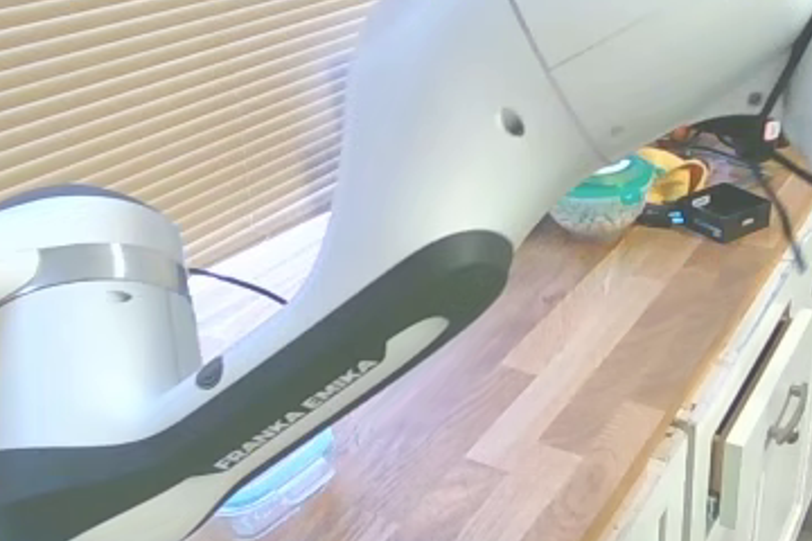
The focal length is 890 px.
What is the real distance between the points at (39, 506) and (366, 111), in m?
0.199
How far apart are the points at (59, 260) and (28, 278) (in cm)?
1.5
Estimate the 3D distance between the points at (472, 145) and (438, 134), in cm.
1.3
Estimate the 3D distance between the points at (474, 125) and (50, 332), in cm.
20.7
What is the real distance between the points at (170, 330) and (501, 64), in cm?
20.2
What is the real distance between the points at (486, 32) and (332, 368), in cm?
13.5
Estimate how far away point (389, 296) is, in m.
0.324
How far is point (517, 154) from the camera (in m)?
0.324
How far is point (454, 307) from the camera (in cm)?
33.8
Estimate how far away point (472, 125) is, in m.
0.317
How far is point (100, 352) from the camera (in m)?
0.377
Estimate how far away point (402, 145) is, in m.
0.322
